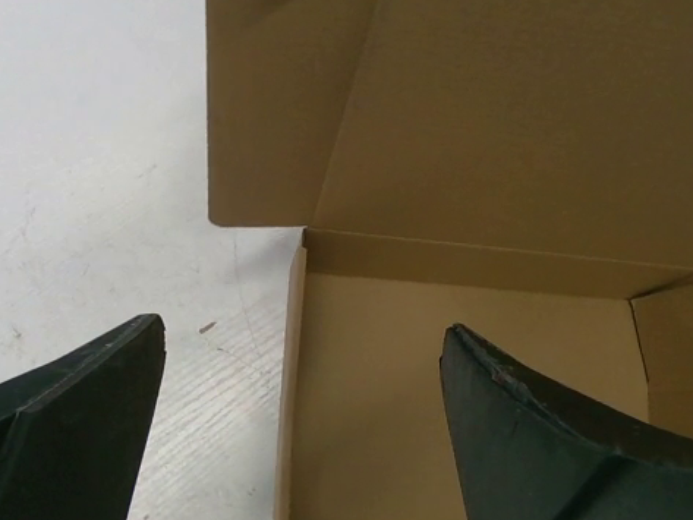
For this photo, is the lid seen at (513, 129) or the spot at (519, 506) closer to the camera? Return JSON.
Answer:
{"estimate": "spot at (519, 506)"}
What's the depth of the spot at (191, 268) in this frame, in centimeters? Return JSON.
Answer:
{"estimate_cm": 39.4}
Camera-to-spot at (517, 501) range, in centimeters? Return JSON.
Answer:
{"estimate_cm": 9.1}
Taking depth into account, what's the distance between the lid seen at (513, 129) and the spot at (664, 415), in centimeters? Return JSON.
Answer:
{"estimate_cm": 25.4}
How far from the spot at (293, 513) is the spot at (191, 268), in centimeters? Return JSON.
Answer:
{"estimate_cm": 17.3}
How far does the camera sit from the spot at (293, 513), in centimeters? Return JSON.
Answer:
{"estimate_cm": 34.9}
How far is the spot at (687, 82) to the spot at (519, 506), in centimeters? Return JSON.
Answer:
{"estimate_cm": 20.8}
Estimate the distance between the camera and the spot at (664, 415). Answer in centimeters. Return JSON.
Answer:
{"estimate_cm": 39.3}
